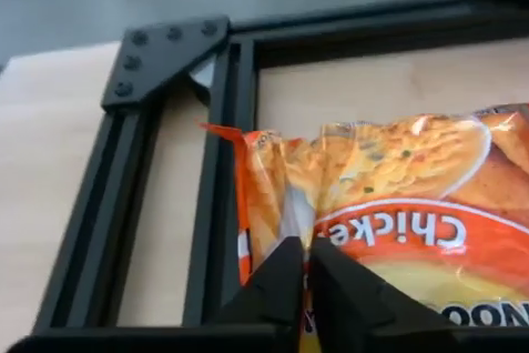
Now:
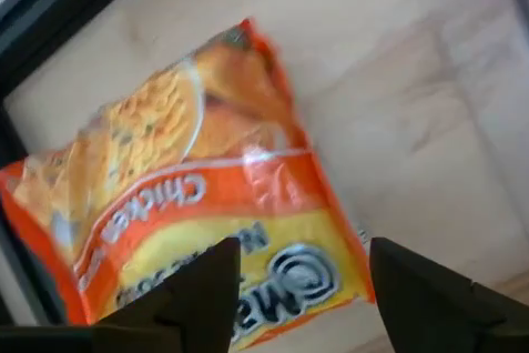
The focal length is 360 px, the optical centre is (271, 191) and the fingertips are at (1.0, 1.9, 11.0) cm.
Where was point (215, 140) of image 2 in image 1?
[492, 193]
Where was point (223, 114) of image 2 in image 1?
[509, 174]
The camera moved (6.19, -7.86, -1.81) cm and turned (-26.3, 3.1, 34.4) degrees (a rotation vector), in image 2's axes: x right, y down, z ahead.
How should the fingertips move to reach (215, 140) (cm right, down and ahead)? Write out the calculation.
Same point in image 1: (492, 193)
Lens distortion: small
Corrected for the turn = (492, 193) rotated by (26.3, -3.1, -34.4) degrees = (411, -122)
Shift in y = -122 - 140 = -262 px
Pixels from centre = -122 - 191 = -313 px
Depth = (focal length * move down - pixels from centre * move ahead) / shift = (360 * (-7.86) - (-313) * (-1.81)) / (-262) = (-2829.6 - 566.53) / (-262) = -3396.13 / (-262) = 13.0 cm
Right of the camera = (x - centre x) * depth / focal length = (215 - 271) * 13.0 / 360 = -2.0 cm
Down from the camera = (y - centre y) * depth / focal length = (140 - 191) * 13.0 / 360 = -1.8 cm
Offset = (right, down, depth) - fingertips = (-2.0, -1.8, 13.0) - (1.0, 1.9, 11.0) = (-3.0, -3.7, 2.0) cm
Would closing now pinch that exact spot? no
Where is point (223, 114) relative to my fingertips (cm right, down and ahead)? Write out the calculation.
Same point in image 1: (509, 174)
Lens distortion: small
Corrected for the turn = (509, 174) rotated by (26.3, -3.1, -34.4) degrees = (420, -160)
Shift in y = -160 - 114 = -274 px
Pixels from centre = -160 - 191 = -351 px
Depth = (focal length * move down - pixels from centre * move ahead) / shift = (360 * (-7.86) - (-351) * (-1.81)) / (-274) = (-2829.6 - 635.31) / (-274) = -3464.91 / (-274) = 12.6 cm
Right of the camera = (x - centre x) * depth / focal length = (223 - 271) * 12.6 / 360 = -1.7 cm
Down from the camera = (y - centre y) * depth / focal length = (114 - 191) * 12.6 / 360 = -2.7 cm
Offset = (right, down, depth) - fingertips = (-1.7, -2.7, 12.6) - (1.0, 1.9, 11.0) = (-2.7, -4.6, 1.6) cm
Would closing now pinch that exact spot? no
